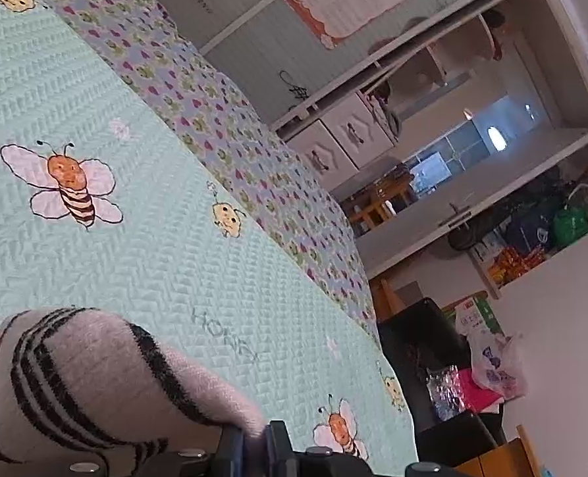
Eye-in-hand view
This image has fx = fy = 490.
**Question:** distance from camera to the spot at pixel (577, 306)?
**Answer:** About 219.5 centimeters

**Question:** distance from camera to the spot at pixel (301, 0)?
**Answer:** About 221.7 centimeters

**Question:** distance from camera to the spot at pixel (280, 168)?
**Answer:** About 148.2 centimeters

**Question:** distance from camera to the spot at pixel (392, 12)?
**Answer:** About 227.2 centimeters

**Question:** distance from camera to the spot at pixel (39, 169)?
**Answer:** About 51.2 centimeters

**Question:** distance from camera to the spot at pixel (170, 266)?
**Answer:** About 63.7 centimeters

